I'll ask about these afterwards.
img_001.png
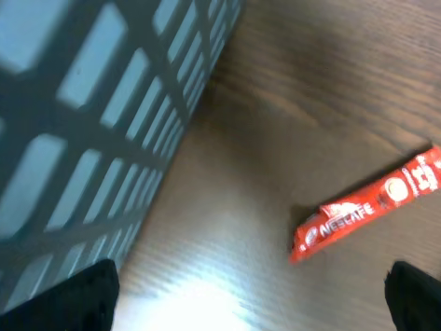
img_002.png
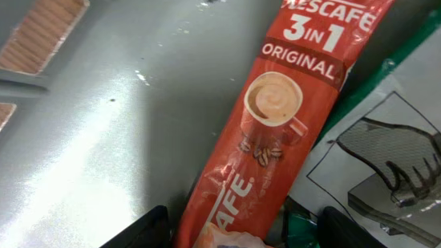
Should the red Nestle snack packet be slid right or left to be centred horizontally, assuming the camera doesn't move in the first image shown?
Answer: Left.
